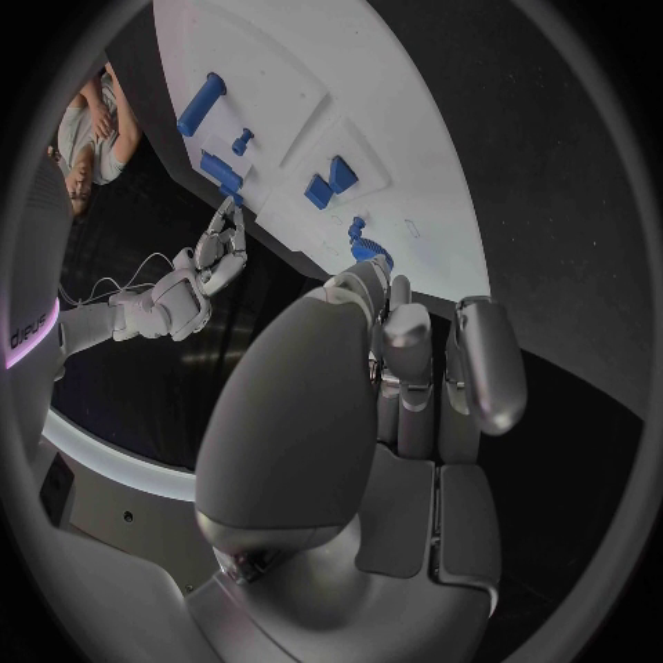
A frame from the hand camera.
From where the picture was taken, the blue gear at [368, 249] is about 0.220 meters away.
From where the picture was taken, the spot at [433, 282] is about 0.214 meters away.
From where the picture was taken, the spot at [415, 140] is about 0.084 meters away.
